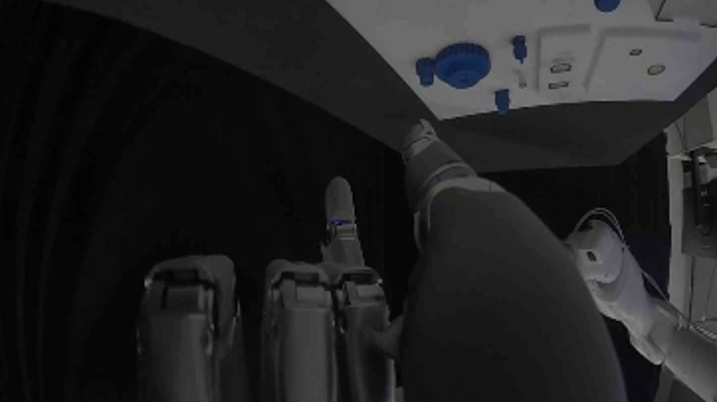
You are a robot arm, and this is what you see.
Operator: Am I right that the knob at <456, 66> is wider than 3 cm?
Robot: Yes
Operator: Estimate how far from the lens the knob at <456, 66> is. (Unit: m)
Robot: 0.247 m
